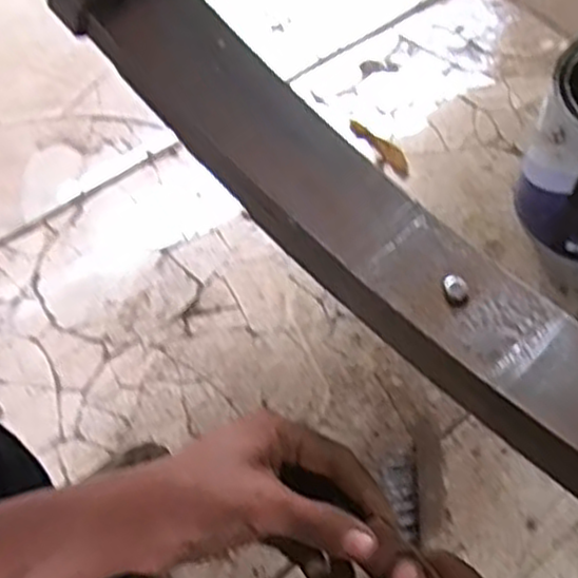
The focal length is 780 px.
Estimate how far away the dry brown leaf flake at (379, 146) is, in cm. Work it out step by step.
Endpoints: (349, 122), (409, 170)
True size ≈ 8.2 cm
Size in pixels = √((409 − 349)² + (170 − 122)²) = 77 px
Depth = focal length × true size ÷ size in pixels = 780 × 8.2 ÷ 77 = 83.1 cm
